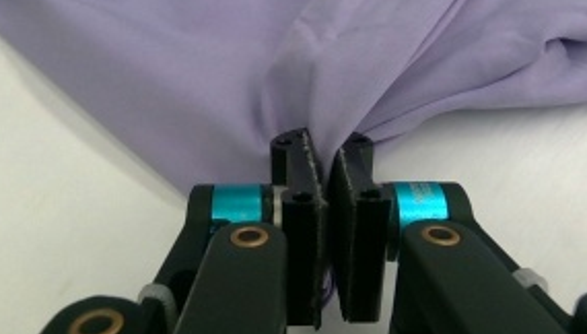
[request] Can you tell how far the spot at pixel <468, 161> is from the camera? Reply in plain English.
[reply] Close to 11.9 centimeters.
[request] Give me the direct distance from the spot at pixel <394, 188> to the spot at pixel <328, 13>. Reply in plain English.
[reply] About 5.4 centimeters, straight-line.
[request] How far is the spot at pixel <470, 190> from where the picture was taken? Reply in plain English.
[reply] Maybe 11.5 centimeters.
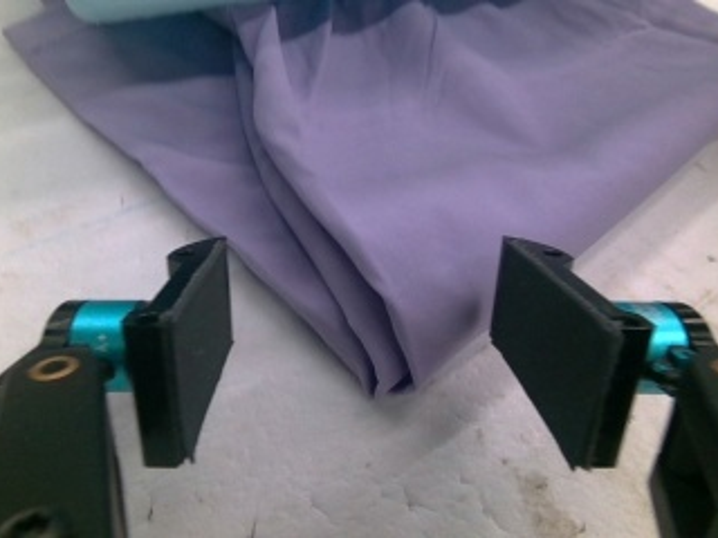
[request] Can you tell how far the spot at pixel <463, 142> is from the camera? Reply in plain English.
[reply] Close to 14.7 centimeters.
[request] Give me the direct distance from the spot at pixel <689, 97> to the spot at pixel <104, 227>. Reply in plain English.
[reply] About 19.9 centimeters, straight-line.
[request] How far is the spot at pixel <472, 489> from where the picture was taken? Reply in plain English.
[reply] Maybe 10.8 centimeters.
